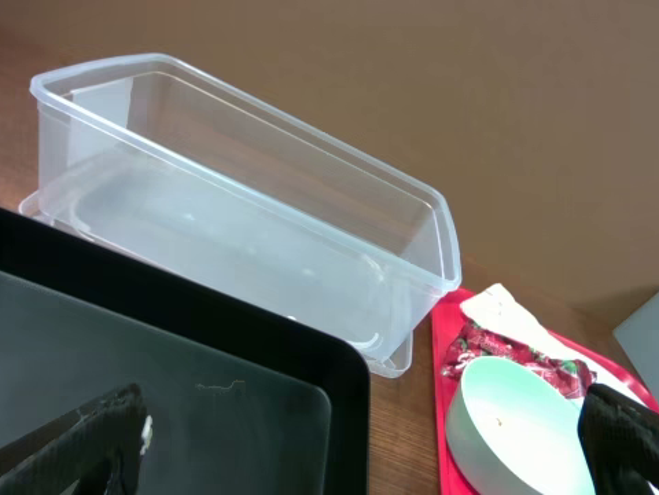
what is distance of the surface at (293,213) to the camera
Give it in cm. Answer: It's roughly 29.9 centimeters from the lens.
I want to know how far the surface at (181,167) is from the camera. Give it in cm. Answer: 29.3 centimeters from the camera.
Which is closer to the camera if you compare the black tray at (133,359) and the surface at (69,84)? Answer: The black tray at (133,359), I think.
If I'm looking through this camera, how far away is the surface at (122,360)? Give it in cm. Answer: About 28.0 centimeters.
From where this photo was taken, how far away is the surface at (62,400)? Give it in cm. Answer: 24.7 centimeters or so.
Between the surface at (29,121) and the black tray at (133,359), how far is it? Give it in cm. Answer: Around 30.1 centimeters, point to point.
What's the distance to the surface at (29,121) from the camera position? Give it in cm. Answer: That's 44.9 centimeters.
